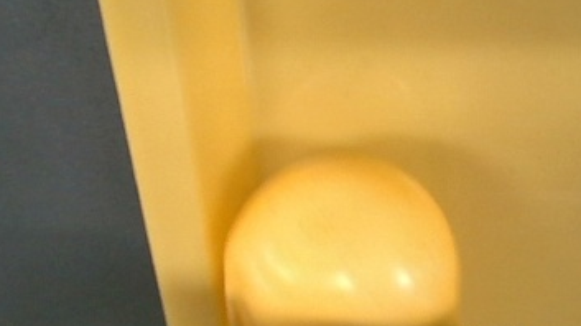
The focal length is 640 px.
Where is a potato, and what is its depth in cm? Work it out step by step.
Position in the image: (344, 305)
Edges: (228, 325), (459, 303)
Size in pixels = √((459 - 228)² + (325 - 303)²) = 232 px
Physical size ≈ 5.6 cm
Depth = focal length · physical size / size in pixels = 640 · 5.6 / 232 = 15.4 cm
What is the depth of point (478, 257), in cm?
19.2
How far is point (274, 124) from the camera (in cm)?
16.9
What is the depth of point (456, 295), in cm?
15.4
